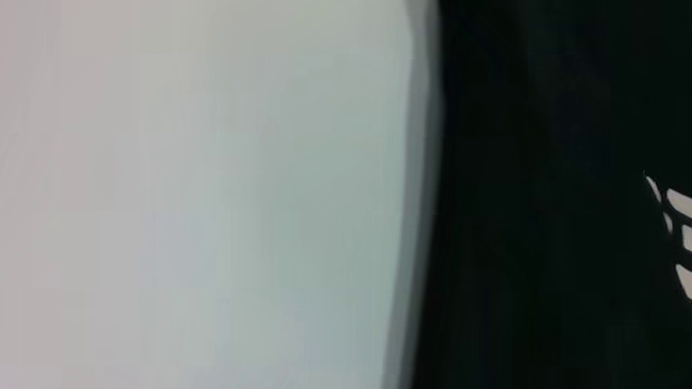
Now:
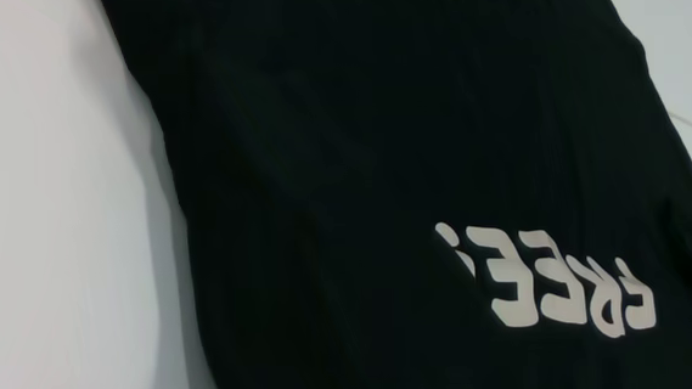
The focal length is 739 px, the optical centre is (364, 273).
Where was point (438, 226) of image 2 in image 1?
[647, 178]
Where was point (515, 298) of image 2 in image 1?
out of view
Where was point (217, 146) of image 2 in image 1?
[494, 30]
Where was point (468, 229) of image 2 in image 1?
[670, 191]
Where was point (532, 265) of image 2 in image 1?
out of view
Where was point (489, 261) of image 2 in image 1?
[684, 228]
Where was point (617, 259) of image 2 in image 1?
out of view
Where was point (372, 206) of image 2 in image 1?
[599, 136]
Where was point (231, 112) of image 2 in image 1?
[517, 1]
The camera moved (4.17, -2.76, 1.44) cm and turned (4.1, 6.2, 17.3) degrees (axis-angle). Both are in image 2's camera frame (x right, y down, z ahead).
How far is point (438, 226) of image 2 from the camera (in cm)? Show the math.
Match in image 1: (647, 178)
Lens distortion: small
Corrected for the turn = (647, 178) rotated by (-4.1, -6.2, -17.3) degrees = (526, 168)
Disparity in x = 526 - 438 = 88 px
Pixels from centre = 526 - 364 = 162 px
Depth = (focal length * move right - pixels from centre * move ahead) / disparity = (739 * 4.17 - 162 * 1.44) / 88 = (3081.63 - 233.28) / 88 = 2848.35 / 88 = 32.4 cm
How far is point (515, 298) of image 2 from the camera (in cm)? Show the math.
Match in image 1: out of view, so can't triangulate
Depth by eye ≈ 34.4 cm
